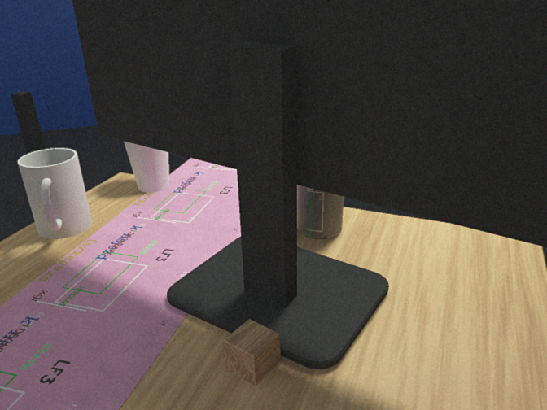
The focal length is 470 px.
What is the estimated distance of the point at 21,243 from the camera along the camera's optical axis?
67.4 centimetres

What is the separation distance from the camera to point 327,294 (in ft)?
1.750

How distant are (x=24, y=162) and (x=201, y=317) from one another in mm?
354

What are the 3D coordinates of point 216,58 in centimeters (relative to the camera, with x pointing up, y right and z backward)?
(14.4, -5.5, -46.8)

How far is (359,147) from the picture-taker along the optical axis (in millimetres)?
417

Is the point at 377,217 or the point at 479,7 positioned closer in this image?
the point at 479,7

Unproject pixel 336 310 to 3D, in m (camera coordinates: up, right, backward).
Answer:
(-0.114, 0.068, -0.509)

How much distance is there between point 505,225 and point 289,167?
196 millimetres

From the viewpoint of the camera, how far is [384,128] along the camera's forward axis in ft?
1.301

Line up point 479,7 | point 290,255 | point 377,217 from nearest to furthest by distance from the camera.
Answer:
point 479,7
point 290,255
point 377,217

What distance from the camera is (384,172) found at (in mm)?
413

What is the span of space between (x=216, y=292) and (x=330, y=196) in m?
0.198

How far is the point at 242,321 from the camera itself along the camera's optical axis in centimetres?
49.8

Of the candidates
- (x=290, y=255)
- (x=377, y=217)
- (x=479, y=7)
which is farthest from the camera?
(x=377, y=217)

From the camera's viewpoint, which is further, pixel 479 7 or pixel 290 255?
pixel 290 255

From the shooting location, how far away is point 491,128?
1.140 ft

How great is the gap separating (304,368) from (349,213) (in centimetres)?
32.3

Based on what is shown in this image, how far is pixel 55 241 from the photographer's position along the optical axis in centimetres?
67.8

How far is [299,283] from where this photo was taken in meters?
0.554

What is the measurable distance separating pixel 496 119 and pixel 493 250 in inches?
13.20

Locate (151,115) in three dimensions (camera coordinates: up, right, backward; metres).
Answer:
(0.102, -0.139, -0.553)
